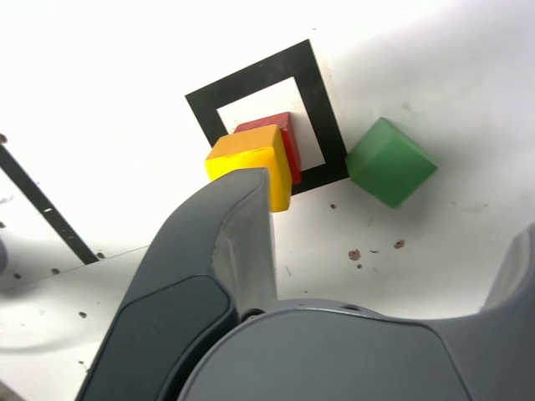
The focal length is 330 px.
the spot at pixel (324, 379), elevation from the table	21.1 cm
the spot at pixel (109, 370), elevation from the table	20.9 cm
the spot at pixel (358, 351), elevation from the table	20.7 cm
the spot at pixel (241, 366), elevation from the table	20.9 cm
